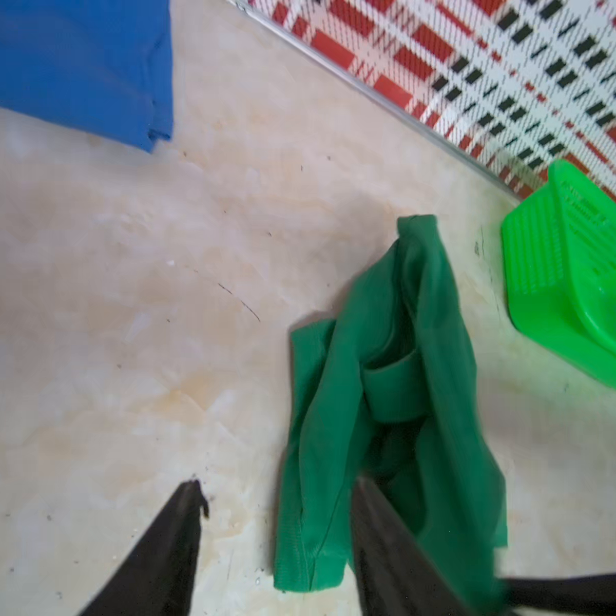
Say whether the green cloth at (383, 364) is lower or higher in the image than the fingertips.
higher
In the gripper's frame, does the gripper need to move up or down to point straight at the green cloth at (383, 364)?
down
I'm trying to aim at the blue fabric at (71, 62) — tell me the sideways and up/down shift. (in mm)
left: 136 mm / up: 121 mm
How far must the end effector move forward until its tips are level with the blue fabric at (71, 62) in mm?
approx. 224 mm
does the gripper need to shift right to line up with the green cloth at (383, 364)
yes
